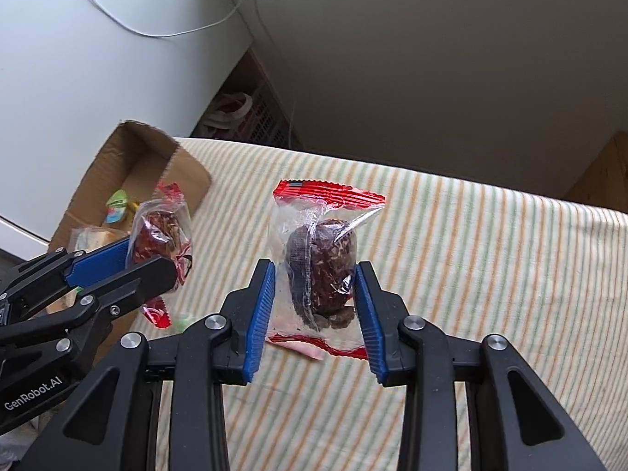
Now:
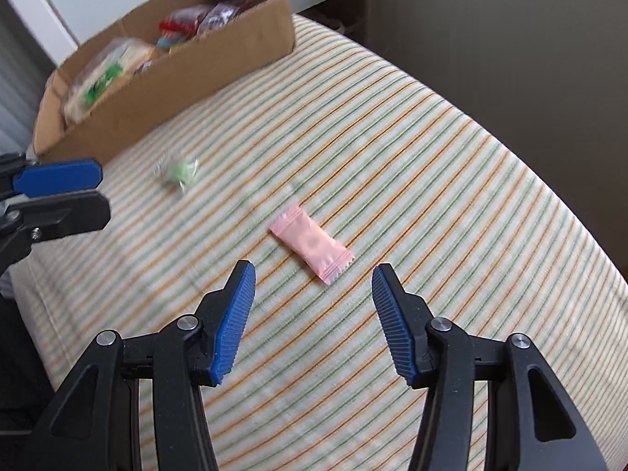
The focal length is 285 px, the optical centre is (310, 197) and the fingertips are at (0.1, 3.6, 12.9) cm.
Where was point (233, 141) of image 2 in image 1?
[207, 285]
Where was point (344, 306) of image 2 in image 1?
[341, 368]
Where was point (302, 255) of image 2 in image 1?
[294, 348]
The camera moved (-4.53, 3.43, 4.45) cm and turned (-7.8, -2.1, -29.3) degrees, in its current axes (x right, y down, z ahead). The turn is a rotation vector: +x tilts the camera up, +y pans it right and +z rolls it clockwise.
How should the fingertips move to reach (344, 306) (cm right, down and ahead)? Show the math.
In image 1: (341, 368)
Lens distortion: too large to triangulate
Estimated depth ≈ 14.2 cm
Right of the camera ≈ 1.8 cm
Down from the camera ≈ 5.8 cm
Offset = (right, down, depth) − fingertips = (1.8, 5.8, 14.2) − (0.1, 3.6, 12.9) = (1.7, 2.2, 1.3) cm
Between the fingers? no
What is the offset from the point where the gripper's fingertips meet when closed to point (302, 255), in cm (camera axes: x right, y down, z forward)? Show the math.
In image 1: (294, 348)
Lens distortion: too large to triangulate
Estimated depth ≈ 15.2 cm
Right of the camera = (x − centre x) × depth / focal length = (302 − 310) × 15.2 / 285 = -0.4 cm
Down from the camera = (y − centre y) × depth / focal length = (255 − 197) × 15.2 / 285 = 3.1 cm
Offset = (right, down, depth) − fingertips = (-0.4, 3.1, 15.2) − (0.1, 3.6, 12.9) = (-0.5, -0.5, 2.3) cm
Between the fingers? no
